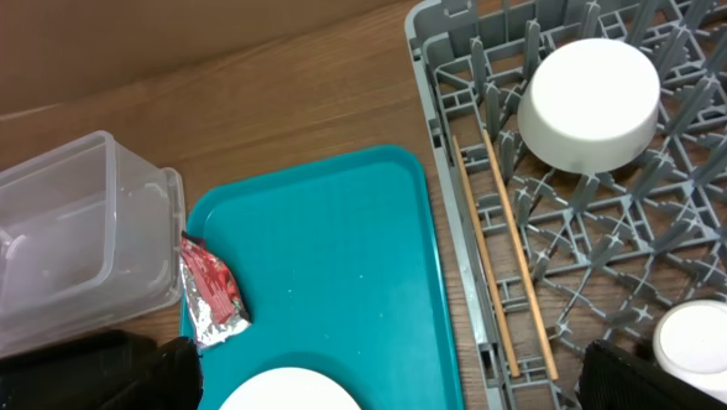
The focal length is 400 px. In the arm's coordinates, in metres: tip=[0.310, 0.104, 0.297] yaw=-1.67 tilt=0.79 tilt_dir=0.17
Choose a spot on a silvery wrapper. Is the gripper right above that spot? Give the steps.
Silvery wrapper: pixel (210, 332)
Going straight down, the gripper lands at: (473, 352)
Offset right in the picture ~ -0.282 m
Offset up in the picture ~ 0.017 m
Picture right, in the arm's axes = (cos(yaw), sin(yaw)) = (cos(-1.67), sin(-1.67)) = (-0.099, -0.995)
Picture up, in the arm's axes = (-sin(yaw), cos(yaw)) = (0.995, -0.099)
Move = offset right * picture right + offset up * picture up = -0.282 * (-0.099, -0.995) + 0.017 * (0.995, -0.099) = (0.045, 0.279) m
New position = tip + move = (0.310, 0.104) + (0.045, 0.279) = (0.355, 0.383) m
Length of the move = sqrt(0.045**2 + 0.279**2) = 0.283 m
Lined up (within 0.02 m)? 0.283 >= 0.02, so no
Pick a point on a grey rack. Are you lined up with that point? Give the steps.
Grey rack: pixel (655, 234)
Going straight down, the gripper lands at: (473, 352)
Offset right in the picture ~ 0.167 m
Offset up in the picture ~ 0.101 m
Picture right, in the arm's axes = (cos(yaw), sin(yaw)) = (cos(-1.67), sin(-1.67)) = (-0.099, -0.995)
Picture up, in the arm's axes = (-sin(yaw), cos(yaw)) = (0.995, -0.099)
Move = offset right * picture right + offset up * picture up = 0.167 * (-0.099, -0.995) + 0.101 * (0.995, -0.099) = (0.084, -0.176) m
New position = tip + move = (0.310, 0.104) + (0.084, -0.176) = (0.394, -0.072) m
Length of the move = sqrt(0.084**2 + (-0.176)**2) = 0.195 m
Lined up (within 0.02 m)? 0.195 >= 0.02, so no
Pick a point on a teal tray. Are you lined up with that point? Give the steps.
Teal tray: pixel (317, 228)
Going straight down, the gripper lands at: (473, 352)
Offset right in the picture ~ -0.170 m
Offset up in the picture ~ 0.133 m
Picture right, in the arm's axes = (cos(yaw), sin(yaw)) = (cos(-1.67), sin(-1.67)) = (-0.099, -0.995)
Picture up, in the arm's axes = (-sin(yaw), cos(yaw)) = (0.995, -0.099)
Move = offset right * picture right + offset up * picture up = -0.170 * (-0.099, -0.995) + 0.133 * (0.995, -0.099) = (0.149, 0.156) m
New position = tip + move = (0.310, 0.104) + (0.149, 0.156) = (0.459, 0.260) m
Length of the move = sqrt(0.149**2 + 0.156**2) = 0.216 m
Lined up (within 0.02 m)? 0.216 >= 0.02, so no
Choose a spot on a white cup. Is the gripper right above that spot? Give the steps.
White cup: pixel (586, 112)
Going straight down, the gripper lands at: (473, 352)
Offset right in the picture ~ 0.107 m
Offset up in the picture ~ 0.186 m
Picture right, in the arm's axes = (cos(yaw), sin(yaw)) = (cos(-1.67), sin(-1.67)) = (-0.099, -0.995)
Picture up, in the arm's axes = (-sin(yaw), cos(yaw)) = (0.995, -0.099)
Move = offset right * picture right + offset up * picture up = 0.107 * (-0.099, -0.995) + 0.186 * (0.995, -0.099) = (0.174, -0.125) m
New position = tip + move = (0.310, 0.104) + (0.174, -0.125) = (0.484, -0.021) m
Length of the move = sqrt(0.174**2 + (-0.125)**2) = 0.214 m
Lined up (within 0.02 m)? 0.214 >= 0.02, so no
